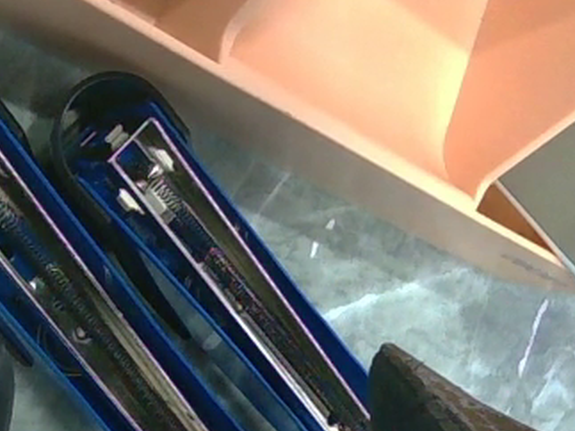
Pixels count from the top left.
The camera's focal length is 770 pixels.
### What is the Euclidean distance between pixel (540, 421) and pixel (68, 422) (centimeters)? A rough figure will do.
19 cm

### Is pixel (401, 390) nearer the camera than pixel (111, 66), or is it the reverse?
Pixel (401, 390)

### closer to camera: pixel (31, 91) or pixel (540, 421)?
Pixel (31, 91)

